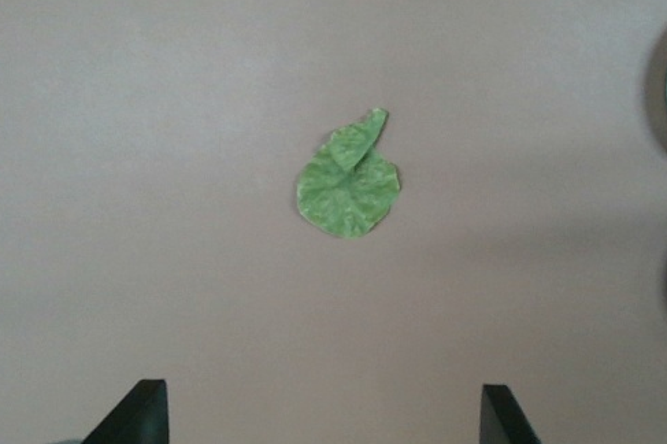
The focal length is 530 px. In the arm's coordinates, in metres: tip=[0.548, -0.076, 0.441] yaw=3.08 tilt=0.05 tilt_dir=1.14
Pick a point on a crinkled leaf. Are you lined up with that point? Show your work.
Crinkled leaf: pixel (347, 187)
Going straight down, the gripper lands at: (356, 213)
Gap right in the image ≈ -0.010 m
Gap up in the image ≈ 0.030 m
Image right, in the arm's axes = (cos(yaw), sin(yaw)) = (cos(3.08), sin(3.08)) = (-0.998, 0.062)
Image up, in the arm's axes = (-sin(yaw), cos(yaw)) = (-0.062, -0.998)
Move = gap right × image right + gap up × image up = -0.010 × (-0.998, 0.062) + 0.030 × (-0.062, -0.998) = (0.008, -0.031) m
New position = tip + move = (0.548, -0.076) + (0.008, -0.031) = (0.556, -0.107) m
Distance to move = √(0.008² + (-0.031)²) = 0.032 m
Lined up (within 0.02 m)? 0.032 ≥ 0.02, so no
